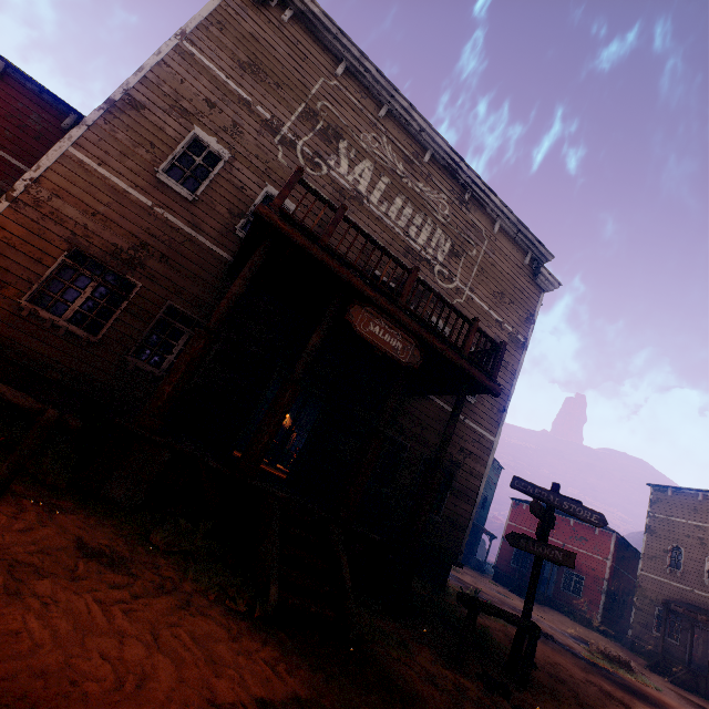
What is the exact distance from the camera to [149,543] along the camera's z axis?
4086 millimetres

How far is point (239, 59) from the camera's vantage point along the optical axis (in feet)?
30.5

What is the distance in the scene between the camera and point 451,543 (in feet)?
35.6

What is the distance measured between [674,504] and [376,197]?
29.6 m

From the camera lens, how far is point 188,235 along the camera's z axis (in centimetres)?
824

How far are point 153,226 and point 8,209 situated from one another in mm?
2417

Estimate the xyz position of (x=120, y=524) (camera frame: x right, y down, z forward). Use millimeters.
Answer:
(-2806, 2037, 4246)

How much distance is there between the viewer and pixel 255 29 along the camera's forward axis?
9586 millimetres

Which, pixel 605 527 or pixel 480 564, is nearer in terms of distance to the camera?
pixel 605 527

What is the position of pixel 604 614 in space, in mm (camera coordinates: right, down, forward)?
(17661, 18366, 25062)

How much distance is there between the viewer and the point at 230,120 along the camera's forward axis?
9.02m

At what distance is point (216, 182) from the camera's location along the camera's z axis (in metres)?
8.67

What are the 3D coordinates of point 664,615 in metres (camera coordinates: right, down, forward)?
(18.00, 15.17, 20.61)

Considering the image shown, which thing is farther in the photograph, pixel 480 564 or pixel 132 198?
pixel 480 564

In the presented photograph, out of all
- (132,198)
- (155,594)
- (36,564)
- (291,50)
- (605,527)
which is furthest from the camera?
(605,527)

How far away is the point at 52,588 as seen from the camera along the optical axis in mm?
2545

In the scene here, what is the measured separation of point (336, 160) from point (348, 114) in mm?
1675

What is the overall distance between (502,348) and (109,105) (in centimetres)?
1025

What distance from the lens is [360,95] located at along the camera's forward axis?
36.1 feet

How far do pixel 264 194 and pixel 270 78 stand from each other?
11.2 ft

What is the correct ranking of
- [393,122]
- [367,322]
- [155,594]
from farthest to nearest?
[393,122] > [367,322] > [155,594]

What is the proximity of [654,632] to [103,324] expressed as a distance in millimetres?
33196

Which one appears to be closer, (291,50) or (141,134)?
(141,134)
